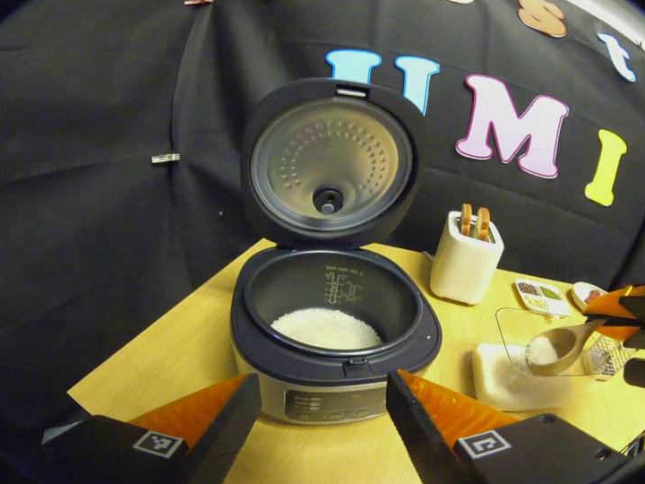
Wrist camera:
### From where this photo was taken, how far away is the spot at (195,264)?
around 0.974 meters

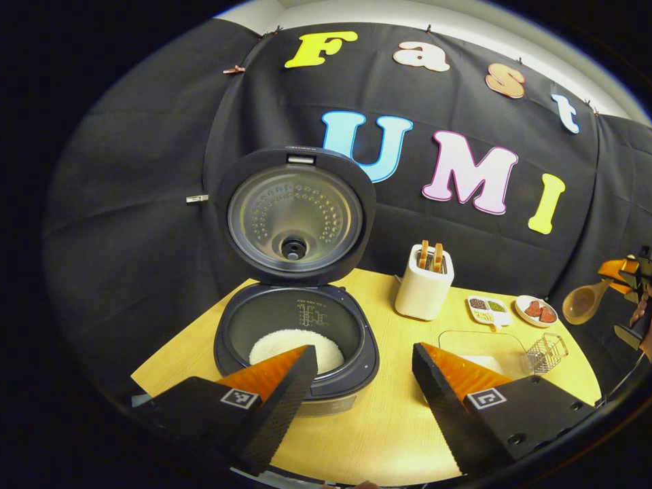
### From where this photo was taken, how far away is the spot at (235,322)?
around 0.290 meters

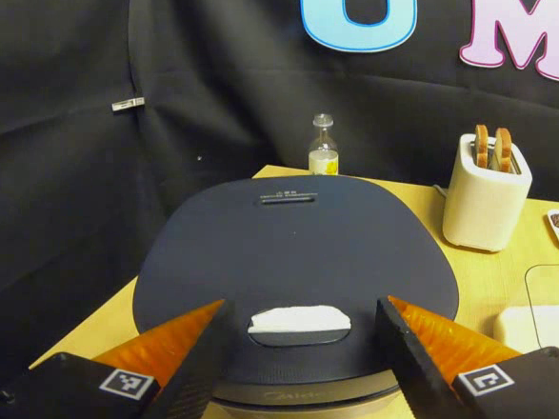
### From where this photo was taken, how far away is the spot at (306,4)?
around 0.577 meters

